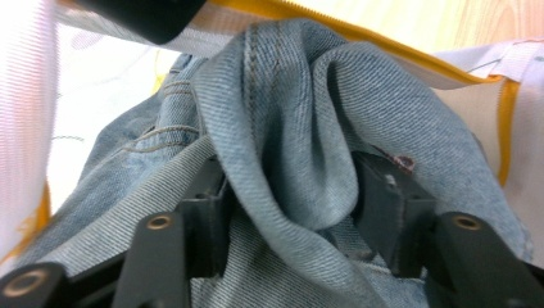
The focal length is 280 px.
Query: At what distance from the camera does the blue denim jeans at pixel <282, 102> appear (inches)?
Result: Roughly 3.1 inches
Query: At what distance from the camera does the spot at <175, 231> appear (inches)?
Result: Roughly 2.5 inches
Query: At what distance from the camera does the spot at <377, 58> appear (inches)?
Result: Roughly 3.1 inches
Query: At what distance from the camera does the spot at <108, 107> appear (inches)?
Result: Roughly 11.4 inches
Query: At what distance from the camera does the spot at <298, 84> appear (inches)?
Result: Roughly 3.1 inches
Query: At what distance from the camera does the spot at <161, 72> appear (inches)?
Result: Roughly 11.8 inches
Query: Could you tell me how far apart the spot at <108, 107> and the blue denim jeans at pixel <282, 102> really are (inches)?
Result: Roughly 10.8 inches
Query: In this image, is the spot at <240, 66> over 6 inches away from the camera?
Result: No
